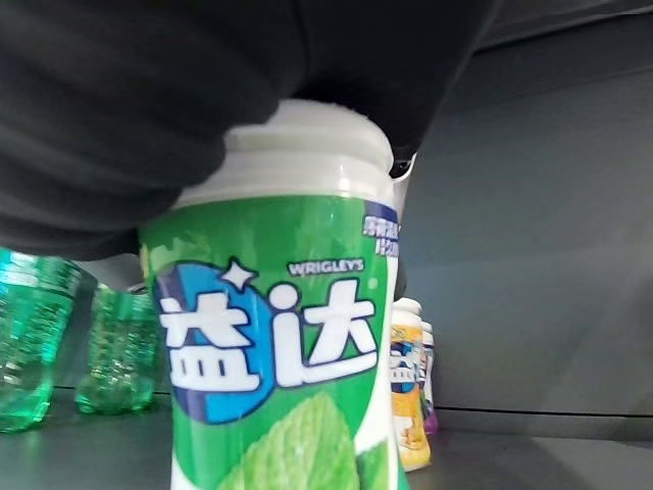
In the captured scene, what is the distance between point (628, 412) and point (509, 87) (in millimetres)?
313

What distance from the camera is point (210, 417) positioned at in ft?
0.211

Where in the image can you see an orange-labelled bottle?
(409, 393)

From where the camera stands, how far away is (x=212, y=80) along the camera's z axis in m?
0.050

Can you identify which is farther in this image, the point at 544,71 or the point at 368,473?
the point at 544,71

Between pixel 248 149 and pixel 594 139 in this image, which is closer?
pixel 248 149

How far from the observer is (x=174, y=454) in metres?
0.071

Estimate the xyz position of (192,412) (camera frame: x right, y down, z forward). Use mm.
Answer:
(-24, 31, 66)

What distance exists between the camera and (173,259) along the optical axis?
0.213ft

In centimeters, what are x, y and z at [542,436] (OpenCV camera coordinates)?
(19.2, 14.6, 26.6)

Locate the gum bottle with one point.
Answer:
(274, 348)

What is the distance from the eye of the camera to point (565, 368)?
0.275 meters

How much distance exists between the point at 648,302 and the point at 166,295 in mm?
366

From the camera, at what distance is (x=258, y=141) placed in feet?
0.202

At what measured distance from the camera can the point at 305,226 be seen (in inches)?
2.46

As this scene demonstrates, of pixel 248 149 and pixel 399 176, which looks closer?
pixel 248 149

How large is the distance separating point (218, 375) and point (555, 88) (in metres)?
0.406

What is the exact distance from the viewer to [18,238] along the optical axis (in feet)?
0.215

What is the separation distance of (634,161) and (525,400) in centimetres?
23.2
